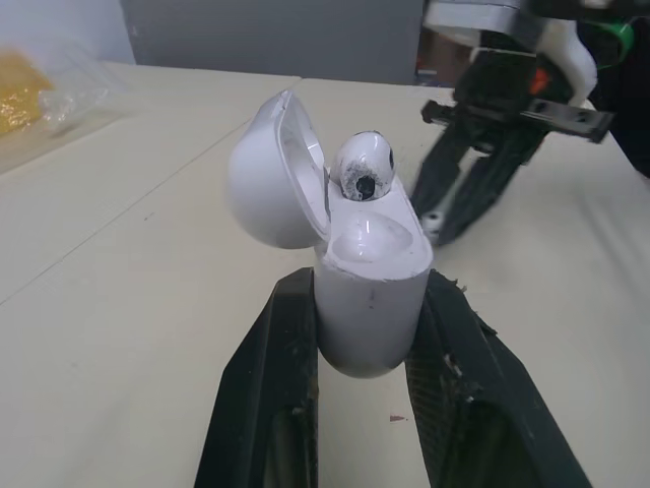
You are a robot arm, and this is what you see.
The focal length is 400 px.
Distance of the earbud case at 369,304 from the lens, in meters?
The earbud case at 369,304 is at a depth of 0.066 meters.
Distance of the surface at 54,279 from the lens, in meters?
The surface at 54,279 is at a depth of 0.232 meters.
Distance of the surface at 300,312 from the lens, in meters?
The surface at 300,312 is at a depth of 0.069 meters.
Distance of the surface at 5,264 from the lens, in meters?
The surface at 5,264 is at a depth of 0.238 meters.
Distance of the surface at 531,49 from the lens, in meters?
The surface at 531,49 is at a depth of 0.170 meters.
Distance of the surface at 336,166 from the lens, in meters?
The surface at 336,166 is at a depth of 0.082 meters.
